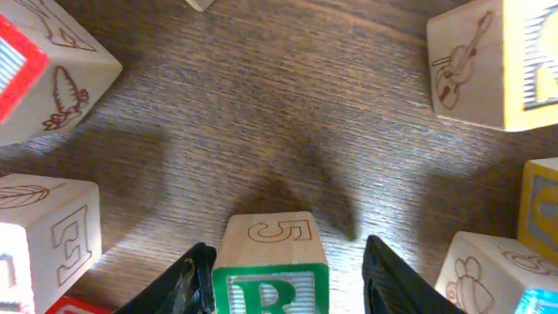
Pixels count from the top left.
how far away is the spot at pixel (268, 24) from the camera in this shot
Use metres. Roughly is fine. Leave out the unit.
0.09

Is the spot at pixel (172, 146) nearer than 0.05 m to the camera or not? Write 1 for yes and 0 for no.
0

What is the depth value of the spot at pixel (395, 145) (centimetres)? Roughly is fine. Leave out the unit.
10

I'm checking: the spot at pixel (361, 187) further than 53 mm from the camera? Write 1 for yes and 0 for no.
1

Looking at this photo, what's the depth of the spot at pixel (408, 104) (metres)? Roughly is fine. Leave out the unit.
0.09

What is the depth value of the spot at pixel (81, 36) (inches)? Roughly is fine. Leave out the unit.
3

